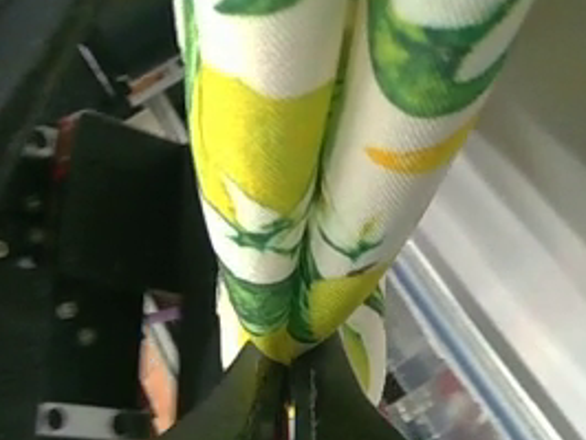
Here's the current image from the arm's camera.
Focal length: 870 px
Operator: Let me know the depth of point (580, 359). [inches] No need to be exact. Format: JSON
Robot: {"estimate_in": 8}
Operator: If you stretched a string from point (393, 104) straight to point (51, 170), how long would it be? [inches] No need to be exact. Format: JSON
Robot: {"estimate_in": 8}
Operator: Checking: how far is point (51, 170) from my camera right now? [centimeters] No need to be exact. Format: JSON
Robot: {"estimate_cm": 25}
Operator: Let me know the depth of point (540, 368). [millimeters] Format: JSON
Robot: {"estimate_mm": 257}
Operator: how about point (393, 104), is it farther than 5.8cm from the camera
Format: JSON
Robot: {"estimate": true}
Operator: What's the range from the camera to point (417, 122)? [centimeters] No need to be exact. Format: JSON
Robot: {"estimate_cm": 8}
